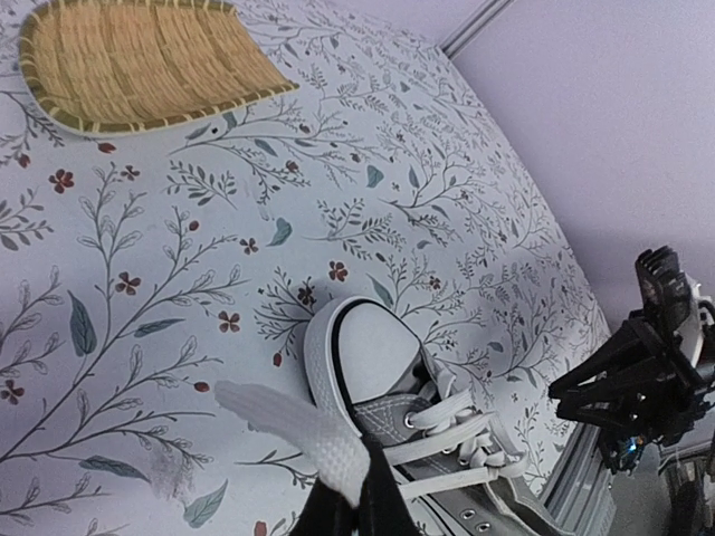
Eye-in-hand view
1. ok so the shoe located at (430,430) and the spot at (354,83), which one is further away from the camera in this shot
spot at (354,83)
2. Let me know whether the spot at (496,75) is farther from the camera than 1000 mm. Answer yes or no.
No.
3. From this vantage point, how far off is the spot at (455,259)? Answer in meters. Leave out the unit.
0.371
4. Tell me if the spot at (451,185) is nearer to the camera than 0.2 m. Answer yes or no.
No.
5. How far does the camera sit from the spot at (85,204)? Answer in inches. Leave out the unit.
7.2
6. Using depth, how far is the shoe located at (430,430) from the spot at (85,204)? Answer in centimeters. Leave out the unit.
23.5
